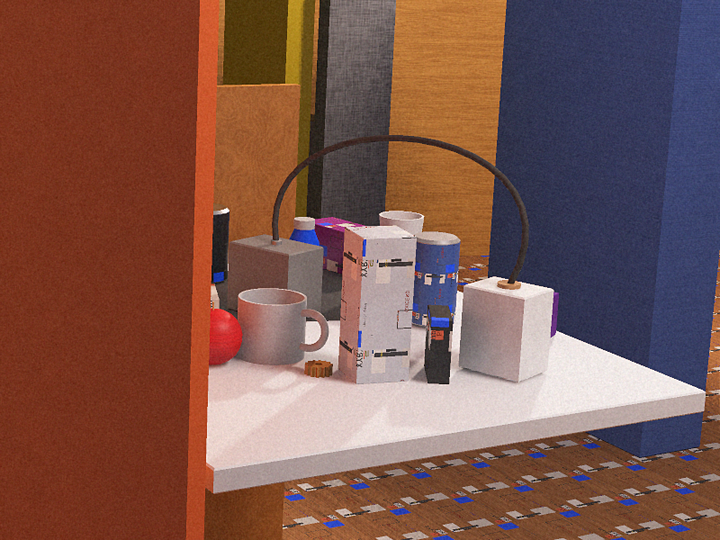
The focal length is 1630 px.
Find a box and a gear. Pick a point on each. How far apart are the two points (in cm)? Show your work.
Box: at (376, 304), depth: about 193.7 cm
Gear: at (318, 368), depth: about 196.9 cm
Gap in the image plane: about 10.5 cm
Depth gap = 196.9 - 193.7 = 3.2 cm
Total distance = sqrt(gap in the image plane^2 + depth gap^2) = sqrt(10.5^2 + 3.2^2) = 11.0 cm
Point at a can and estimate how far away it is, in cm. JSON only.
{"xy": [435, 274], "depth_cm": 218.7}
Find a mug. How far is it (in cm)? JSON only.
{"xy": [276, 327], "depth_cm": 200.3}
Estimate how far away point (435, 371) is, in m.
1.967
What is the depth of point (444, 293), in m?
2.196
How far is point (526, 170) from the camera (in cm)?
394.3
